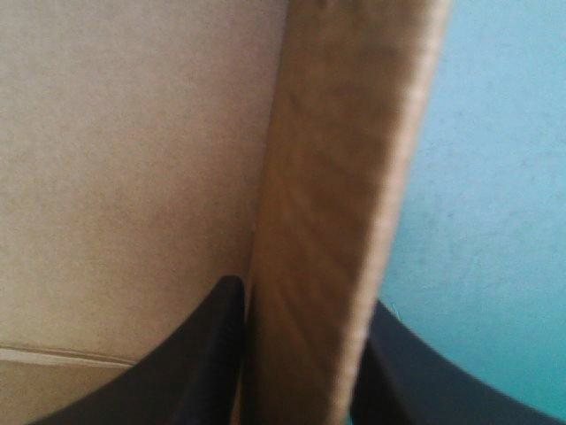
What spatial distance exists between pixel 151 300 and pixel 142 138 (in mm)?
60

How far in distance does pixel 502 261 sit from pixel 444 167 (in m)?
0.04

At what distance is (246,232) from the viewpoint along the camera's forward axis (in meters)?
0.16

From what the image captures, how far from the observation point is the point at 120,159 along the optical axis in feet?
0.51

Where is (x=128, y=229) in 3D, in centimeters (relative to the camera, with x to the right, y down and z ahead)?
(-5.6, 1.4, 15.9)

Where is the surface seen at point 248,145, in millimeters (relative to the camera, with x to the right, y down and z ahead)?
(-12, -16, 155)

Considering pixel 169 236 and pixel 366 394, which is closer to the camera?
pixel 366 394

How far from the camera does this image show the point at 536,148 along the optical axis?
0.512ft

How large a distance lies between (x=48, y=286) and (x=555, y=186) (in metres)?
0.19

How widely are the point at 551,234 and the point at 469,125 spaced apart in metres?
0.05

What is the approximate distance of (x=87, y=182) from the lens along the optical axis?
0.510ft

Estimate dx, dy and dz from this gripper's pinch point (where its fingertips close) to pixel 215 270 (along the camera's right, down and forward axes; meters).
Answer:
(-0.026, -0.003, 0.040)

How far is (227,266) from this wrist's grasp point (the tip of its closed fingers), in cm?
4.5

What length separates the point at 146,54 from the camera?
149 mm

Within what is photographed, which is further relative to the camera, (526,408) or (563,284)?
(563,284)

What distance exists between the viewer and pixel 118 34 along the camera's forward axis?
147 mm

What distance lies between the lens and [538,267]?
0.16 metres

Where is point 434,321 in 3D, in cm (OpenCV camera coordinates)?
(5.8, 4.9, 16.6)

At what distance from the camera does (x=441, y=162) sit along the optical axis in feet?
0.51

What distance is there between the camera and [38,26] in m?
0.15

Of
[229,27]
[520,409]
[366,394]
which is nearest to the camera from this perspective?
[520,409]

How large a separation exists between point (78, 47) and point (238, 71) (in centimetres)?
5.4

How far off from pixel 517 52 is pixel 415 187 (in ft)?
0.19

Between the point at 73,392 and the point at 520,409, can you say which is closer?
the point at 520,409

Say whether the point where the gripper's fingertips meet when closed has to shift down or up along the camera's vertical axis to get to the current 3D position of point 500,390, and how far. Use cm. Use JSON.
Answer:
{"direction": "down", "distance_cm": 4.5}

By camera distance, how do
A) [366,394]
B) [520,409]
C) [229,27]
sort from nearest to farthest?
[520,409]
[366,394]
[229,27]

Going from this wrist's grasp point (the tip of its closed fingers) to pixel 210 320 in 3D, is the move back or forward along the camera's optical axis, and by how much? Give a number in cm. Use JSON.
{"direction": "back", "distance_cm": 3.0}
